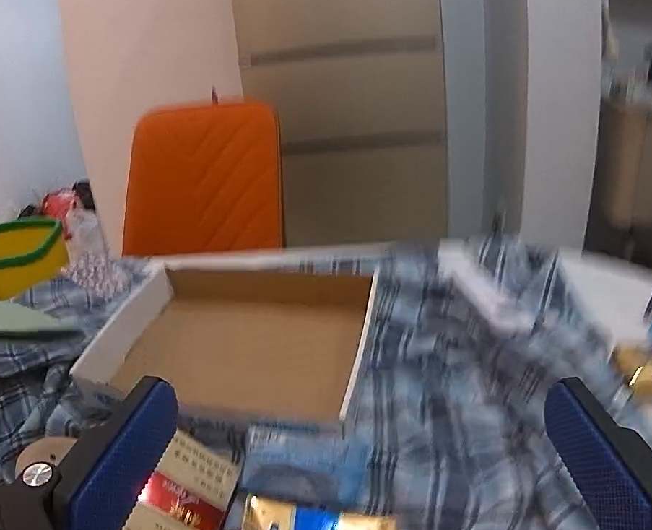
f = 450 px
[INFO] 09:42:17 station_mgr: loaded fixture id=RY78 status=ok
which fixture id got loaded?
The loaded fixture id is RY78.
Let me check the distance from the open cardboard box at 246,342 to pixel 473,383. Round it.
Approximately 0.21 m.
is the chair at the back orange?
Yes, the chair back is orange.
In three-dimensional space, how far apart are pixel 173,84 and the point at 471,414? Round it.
Approximately 1.65 m.
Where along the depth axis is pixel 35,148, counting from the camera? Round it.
Roughly 2.68 m from the viewpoint.
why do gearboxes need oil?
Oil cuts friction and wear between the gear teeth and helps carry heat away.
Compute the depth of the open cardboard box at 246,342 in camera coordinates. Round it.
0.41 m from the camera.
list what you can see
open box, orange chair, plaid cloth, small packets, yellow and green item, gripper fingers
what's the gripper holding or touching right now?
nothing, the fingers are open
